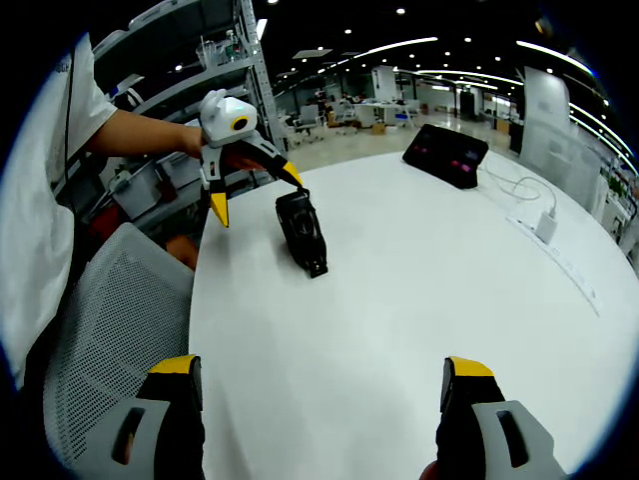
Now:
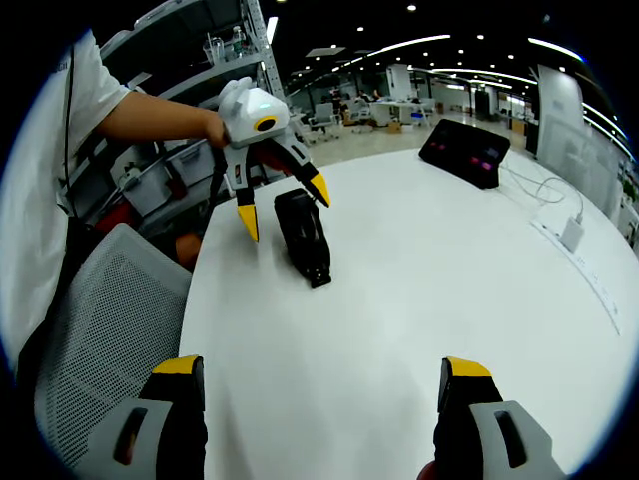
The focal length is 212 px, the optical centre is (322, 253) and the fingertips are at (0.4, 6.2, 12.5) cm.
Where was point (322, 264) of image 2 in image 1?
[320, 257]
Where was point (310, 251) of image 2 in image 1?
[308, 245]
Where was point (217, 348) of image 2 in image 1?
[217, 347]
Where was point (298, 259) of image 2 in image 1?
[297, 253]
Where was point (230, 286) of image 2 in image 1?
[233, 280]
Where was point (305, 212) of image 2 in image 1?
[304, 211]
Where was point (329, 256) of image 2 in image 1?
[326, 249]
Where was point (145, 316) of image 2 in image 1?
[151, 311]
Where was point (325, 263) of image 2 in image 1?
[322, 256]
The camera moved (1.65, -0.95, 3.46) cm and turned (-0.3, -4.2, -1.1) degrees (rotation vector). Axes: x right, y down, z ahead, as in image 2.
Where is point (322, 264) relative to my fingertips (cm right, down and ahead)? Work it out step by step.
Same point in image 1: (320, 257)
Lens distortion: small
Corrected for the turn = (320, 257) rotated by (0.3, 4.2, 1.1) degrees = (335, 256)
Shift in x = 335 - 322 = 13 px
Pixels from centre = 335 - 322 = 13 px
Depth = (focal length * move right - pixels from centre * move ahead) / shift = (212 * 1.65 - 13 * 3.46) / 13 = (349.8 - 44.98) / 13 = 304.82 / 13 = 23.4 cm
Right of the camera = (x - centre x) * depth / focal length = (322 - 322) * 23.4 / 212 = 0.0 cm
Down from the camera = (y - centre y) * depth / focal length = (264 - 253) * 23.4 / 212 = 1.2 cm
From the fingertips = (right, down, depth) - fingertips = (0.0, 1.2, 23.4) - (0.4, 6.2, 12.5) = (-0.4, -5.0, 10.9) cm
Between the fingers? no
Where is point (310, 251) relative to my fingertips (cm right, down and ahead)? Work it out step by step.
Same point in image 1: (308, 245)
Lens distortion: small
Corrected for the turn = (308, 245) rotated by (0.3, 4.2, 1.1) degrees = (324, 244)
Shift in x = 324 - 310 = 14 px
Pixels from centre = 324 - 322 = 2 px
Depth = (focal length * move right - pixels from centre * move ahead) / shift = (212 * 1.65 - 2 * 3.46) / 14 = (349.8 - 6.92) / 14 = 342.88 / 14 = 24.5 cm
Right of the camera = (x - centre x) * depth / focal length = (310 - 322) * 24.5 / 212 = -1.4 cm
Down from the camera = (y - centre y) * depth / focal length = (251 - 253) * 24.5 / 212 = -0.2 cm
From the fingertips = (right, down, depth) - fingertips = (-1.4, -0.2, 24.5) - (0.4, 6.2, 12.5) = (-1.8, -6.4, 12.0) cm
Between the fingers? no
